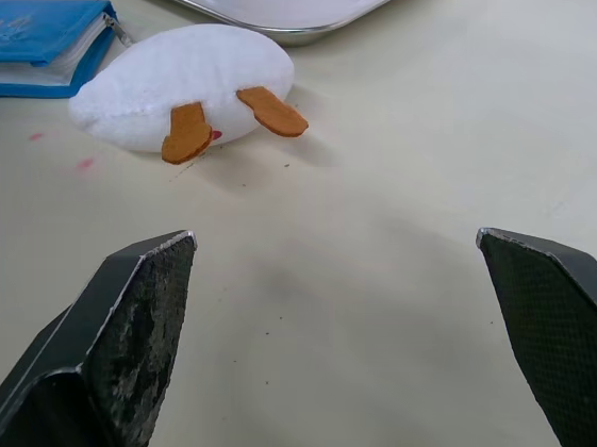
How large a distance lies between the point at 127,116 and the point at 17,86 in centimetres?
9.0

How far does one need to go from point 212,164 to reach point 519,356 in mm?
138

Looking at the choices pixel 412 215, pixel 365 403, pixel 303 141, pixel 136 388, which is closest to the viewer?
pixel 136 388

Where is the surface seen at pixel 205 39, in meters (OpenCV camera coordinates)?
(-0.042, -0.084, 0.189)

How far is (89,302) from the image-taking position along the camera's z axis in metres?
0.063

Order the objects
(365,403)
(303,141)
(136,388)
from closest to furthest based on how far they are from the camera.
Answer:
1. (136,388)
2. (365,403)
3. (303,141)

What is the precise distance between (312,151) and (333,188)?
25mm

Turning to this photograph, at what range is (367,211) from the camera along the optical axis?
16.3 centimetres

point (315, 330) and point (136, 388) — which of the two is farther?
point (315, 330)

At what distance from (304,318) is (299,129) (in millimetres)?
78

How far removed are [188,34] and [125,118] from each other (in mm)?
53

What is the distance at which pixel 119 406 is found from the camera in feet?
0.203

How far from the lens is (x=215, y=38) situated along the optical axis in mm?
190

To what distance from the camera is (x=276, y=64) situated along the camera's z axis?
0.613 ft

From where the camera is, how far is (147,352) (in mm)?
71

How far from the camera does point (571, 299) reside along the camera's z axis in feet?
0.222

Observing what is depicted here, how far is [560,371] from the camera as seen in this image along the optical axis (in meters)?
0.071

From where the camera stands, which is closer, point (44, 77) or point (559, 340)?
point (559, 340)

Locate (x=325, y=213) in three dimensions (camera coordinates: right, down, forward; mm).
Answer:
(11, -4, 164)

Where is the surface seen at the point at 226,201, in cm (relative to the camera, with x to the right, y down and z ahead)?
(-2.9, -0.9, 16.9)

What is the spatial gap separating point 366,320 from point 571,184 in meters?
0.117

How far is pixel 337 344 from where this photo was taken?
0.123m
